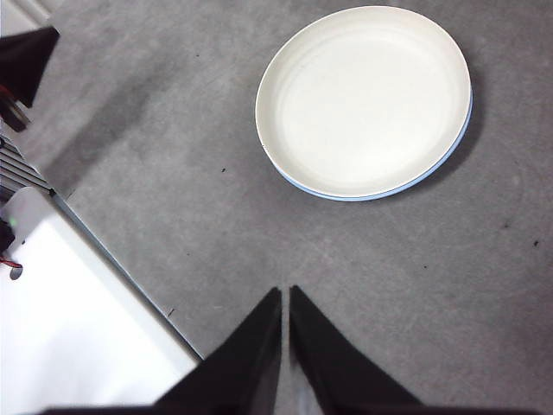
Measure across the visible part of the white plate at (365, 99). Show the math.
Real size ≈ 19.9 cm
Edge pixels: (258, 135), (468, 72)
Size in the image = √((468 − 258)² + (135 − 72)²) = 219 px
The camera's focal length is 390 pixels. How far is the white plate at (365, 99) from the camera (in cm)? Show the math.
Distance = focal length × real size / size in the image = 390 × 19.9 / 219 = 35.4 cm
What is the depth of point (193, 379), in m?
0.074
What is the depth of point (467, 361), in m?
0.294
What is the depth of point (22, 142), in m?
0.554
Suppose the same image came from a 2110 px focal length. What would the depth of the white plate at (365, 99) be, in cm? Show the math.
Distance = focal length × real size / size in the image = 2110 × 19.9 / 219 = 191.7 cm
